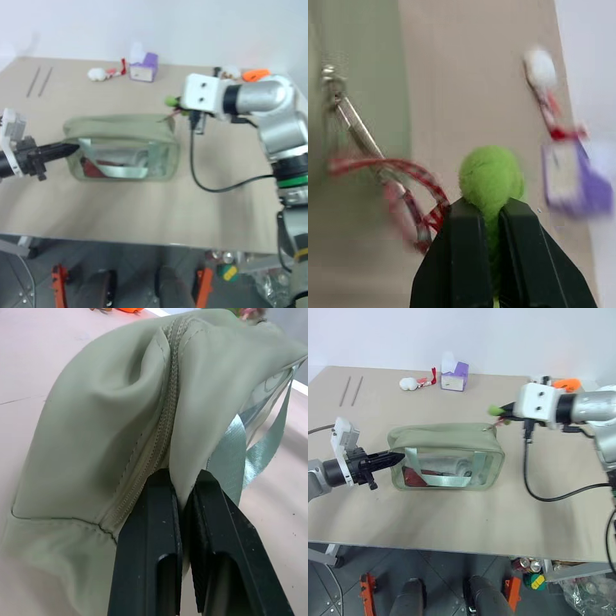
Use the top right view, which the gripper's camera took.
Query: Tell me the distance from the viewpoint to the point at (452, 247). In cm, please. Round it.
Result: The point at (452, 247) sits about 7 cm away.
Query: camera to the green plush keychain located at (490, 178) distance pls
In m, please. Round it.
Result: Estimated at 0.09 m.
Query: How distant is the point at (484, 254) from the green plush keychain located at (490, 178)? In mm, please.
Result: I get 24 mm.
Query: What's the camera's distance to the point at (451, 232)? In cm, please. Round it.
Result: 7 cm.
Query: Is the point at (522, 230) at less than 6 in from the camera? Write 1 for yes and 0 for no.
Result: 1
